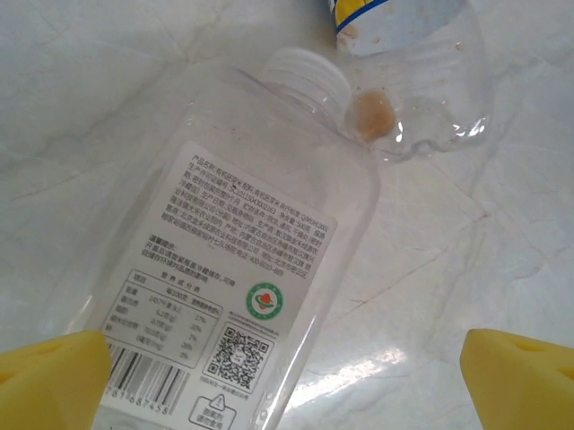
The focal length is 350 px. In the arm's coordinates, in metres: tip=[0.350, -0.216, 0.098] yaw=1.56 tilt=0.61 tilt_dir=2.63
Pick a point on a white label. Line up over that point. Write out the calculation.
White label: at (216, 270)
Spot straight below the gripper: (261, 328)
Gap right in the picture ≈ -0.014 m
Gap up in the picture ≈ 0.019 m
Picture right, in the arm's axes = (cos(yaw), sin(yaw)) = (cos(1.56), sin(1.56)) = (0.011, 1.000)
Picture up, in the arm's axes = (-sin(yaw), cos(yaw)) = (-1.000, 0.011)
Move = gap right × picture right + gap up × picture up = -0.014 × (0.011, 1.000) + 0.019 × (-1.000, 0.011) = (-0.019, -0.014) m
New position = tip + move = (0.350, -0.216) + (-0.019, -0.014) = (0.331, -0.230) m
Distance to move = √((-0.019)² + (-0.014)²) = 0.024 m
Lined up before the move (within 0.02 m)? 0.024 ≥ 0.02, so no
